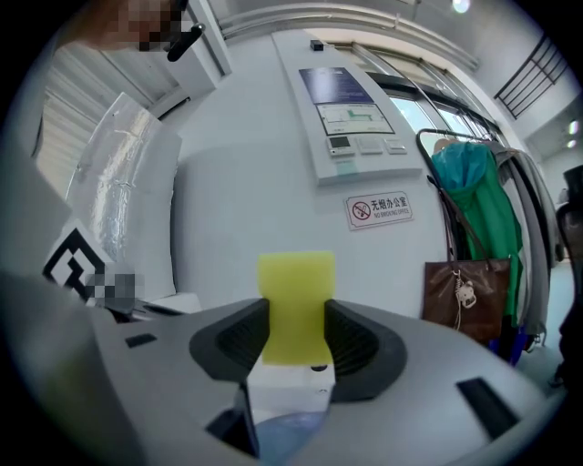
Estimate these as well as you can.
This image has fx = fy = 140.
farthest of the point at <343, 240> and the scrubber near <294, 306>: the point at <343, 240>
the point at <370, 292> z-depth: 0.389 m
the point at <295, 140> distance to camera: 0.509 m
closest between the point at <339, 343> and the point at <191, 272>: the point at <339, 343>
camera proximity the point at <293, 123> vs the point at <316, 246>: the point at <316, 246>
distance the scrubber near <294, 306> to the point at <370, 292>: 0.395 m
